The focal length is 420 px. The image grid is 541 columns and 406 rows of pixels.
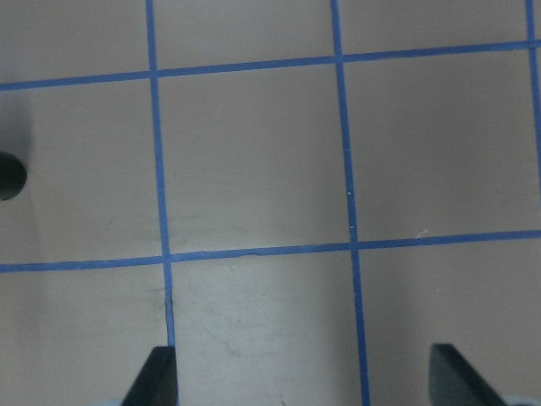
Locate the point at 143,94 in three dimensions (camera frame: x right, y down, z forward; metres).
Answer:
(-0.165, -0.141, 0.539)

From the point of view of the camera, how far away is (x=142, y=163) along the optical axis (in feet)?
1.761

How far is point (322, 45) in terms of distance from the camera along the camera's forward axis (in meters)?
0.533

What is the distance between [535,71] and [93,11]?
573mm

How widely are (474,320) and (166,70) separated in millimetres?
502

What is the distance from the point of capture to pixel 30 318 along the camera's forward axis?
537mm

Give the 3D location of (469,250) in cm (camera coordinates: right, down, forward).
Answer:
(24.8, 5.9, 51.9)

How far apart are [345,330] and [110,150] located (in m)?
0.379

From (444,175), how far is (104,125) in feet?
1.441

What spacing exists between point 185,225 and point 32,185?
8.21 inches

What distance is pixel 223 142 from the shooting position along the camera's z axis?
0.534 metres

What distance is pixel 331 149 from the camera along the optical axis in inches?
20.82

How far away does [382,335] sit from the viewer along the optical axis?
1.708 feet

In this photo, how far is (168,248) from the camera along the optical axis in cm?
53.3

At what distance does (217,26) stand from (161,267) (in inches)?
12.57

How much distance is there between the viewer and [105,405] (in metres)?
0.531

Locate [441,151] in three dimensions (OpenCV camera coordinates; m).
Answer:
(0.215, -0.065, 0.524)

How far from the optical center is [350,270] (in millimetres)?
524
